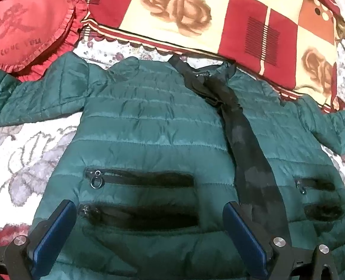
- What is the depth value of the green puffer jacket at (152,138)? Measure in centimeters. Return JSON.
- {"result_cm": 22}
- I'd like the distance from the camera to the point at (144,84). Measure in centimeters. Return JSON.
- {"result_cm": 33}
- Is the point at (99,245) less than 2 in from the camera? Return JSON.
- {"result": false}
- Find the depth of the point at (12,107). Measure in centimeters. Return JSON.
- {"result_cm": 27}
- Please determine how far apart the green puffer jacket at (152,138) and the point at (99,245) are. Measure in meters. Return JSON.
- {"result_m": 0.13}
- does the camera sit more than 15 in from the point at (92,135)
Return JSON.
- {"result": false}
